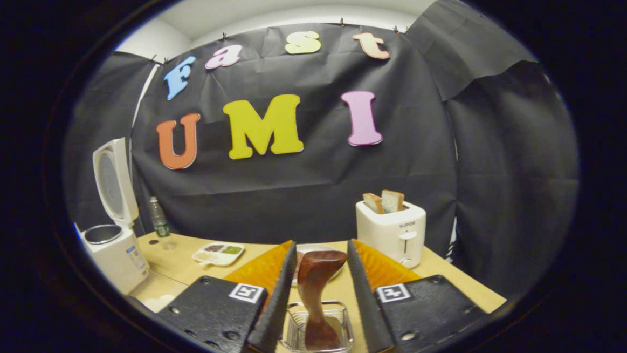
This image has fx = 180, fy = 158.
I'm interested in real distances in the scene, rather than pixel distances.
measured distance point [178, 235] to point [337, 210]:
30.9 in.
closer to viewer point [313, 244] vs point [181, 122]:
Point [313, 244].
point [178, 235] depth from viewpoint:
23.2 in.
point [337, 210] distance from lens:
30.5 in.
point [263, 239] depth (from camera):
29.5 in.
measured depth of point [311, 258]:
4.4 in.
